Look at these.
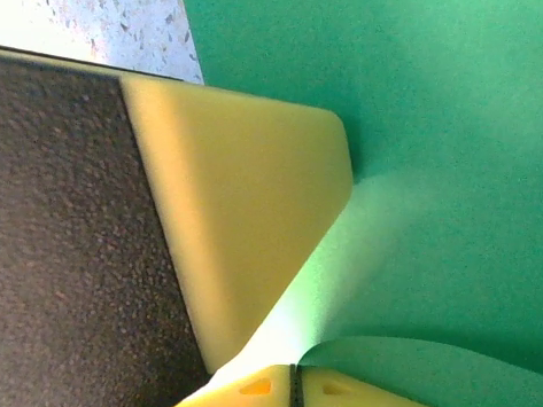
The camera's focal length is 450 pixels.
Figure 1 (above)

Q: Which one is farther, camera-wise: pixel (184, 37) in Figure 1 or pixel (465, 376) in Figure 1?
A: pixel (184, 37) in Figure 1
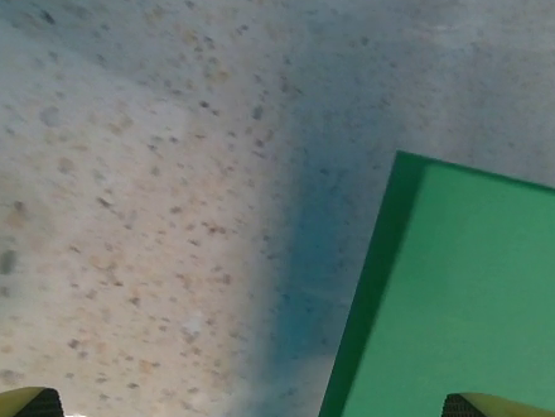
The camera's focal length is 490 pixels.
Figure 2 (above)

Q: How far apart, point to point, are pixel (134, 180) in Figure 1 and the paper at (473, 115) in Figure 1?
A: about 1.8in
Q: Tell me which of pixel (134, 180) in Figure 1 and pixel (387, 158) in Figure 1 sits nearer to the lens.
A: pixel (134, 180) in Figure 1
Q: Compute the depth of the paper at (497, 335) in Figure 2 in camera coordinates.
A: about 5.4in
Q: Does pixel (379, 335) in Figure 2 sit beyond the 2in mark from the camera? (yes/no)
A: yes
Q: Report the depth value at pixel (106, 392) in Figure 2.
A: about 5.2in
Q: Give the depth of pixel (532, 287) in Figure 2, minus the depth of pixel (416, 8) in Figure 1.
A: 2.7in
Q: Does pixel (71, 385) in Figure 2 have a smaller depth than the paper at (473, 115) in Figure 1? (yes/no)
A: no
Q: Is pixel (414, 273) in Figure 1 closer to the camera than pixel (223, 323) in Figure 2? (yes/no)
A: yes
